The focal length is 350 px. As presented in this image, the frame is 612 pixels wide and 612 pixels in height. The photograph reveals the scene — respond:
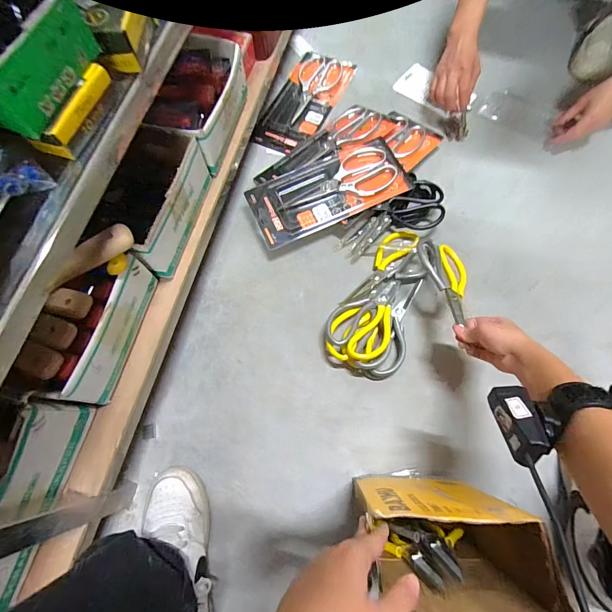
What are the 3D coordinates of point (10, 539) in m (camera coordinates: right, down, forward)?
(-0.267, 0.211, 0.317)

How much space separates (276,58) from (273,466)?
0.747m

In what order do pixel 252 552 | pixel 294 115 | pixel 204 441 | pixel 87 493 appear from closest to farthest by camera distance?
pixel 87 493 < pixel 252 552 < pixel 204 441 < pixel 294 115

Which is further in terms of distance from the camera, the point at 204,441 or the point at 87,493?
the point at 204,441

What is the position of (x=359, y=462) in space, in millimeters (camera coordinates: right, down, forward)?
(82, 238, 536)

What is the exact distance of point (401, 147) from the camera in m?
0.682

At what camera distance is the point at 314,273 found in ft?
2.080

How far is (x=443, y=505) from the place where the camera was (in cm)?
33.8

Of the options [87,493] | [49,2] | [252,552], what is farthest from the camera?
[252,552]

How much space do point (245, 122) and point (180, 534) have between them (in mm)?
647

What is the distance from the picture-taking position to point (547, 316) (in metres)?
0.592

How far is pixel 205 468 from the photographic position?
1.750ft

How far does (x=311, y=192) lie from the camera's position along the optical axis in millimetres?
629

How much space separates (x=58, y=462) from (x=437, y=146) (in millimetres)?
787

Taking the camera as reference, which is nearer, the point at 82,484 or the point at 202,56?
the point at 82,484

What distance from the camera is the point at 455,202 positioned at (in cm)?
67.1

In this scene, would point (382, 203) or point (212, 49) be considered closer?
point (212, 49)

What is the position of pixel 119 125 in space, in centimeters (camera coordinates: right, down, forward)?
(-17.9, -17.4, 33.6)

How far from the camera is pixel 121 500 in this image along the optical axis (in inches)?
20.13

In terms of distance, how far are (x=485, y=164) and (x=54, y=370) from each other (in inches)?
30.47

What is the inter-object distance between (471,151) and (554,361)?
496 millimetres

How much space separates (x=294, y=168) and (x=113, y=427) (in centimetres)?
53.8

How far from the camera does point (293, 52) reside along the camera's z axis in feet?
2.625
